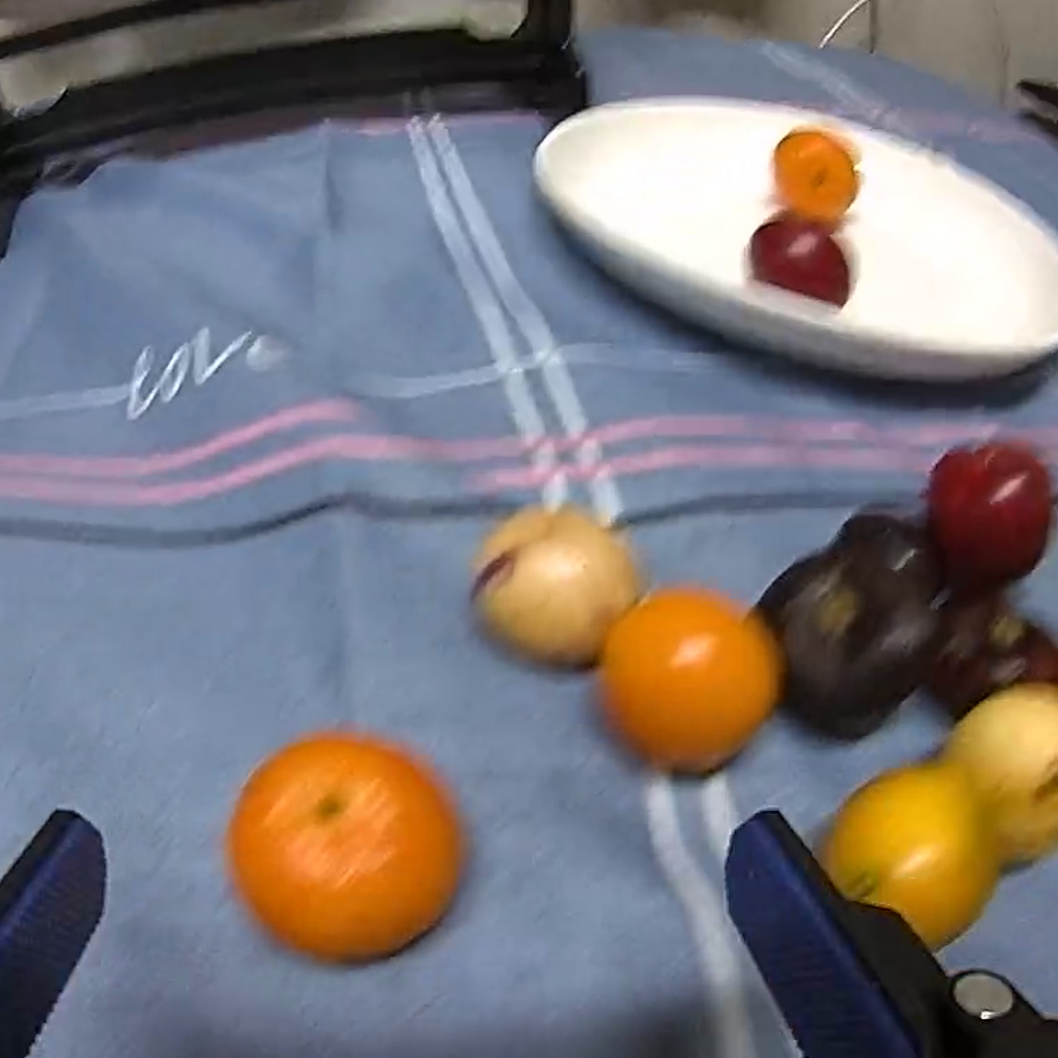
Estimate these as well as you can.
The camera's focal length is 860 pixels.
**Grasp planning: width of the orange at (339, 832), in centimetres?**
4.2cm.

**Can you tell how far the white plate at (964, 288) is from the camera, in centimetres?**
31.6cm.

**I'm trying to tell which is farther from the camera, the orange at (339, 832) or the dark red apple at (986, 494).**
The dark red apple.

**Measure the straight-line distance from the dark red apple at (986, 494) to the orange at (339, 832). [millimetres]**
177mm.

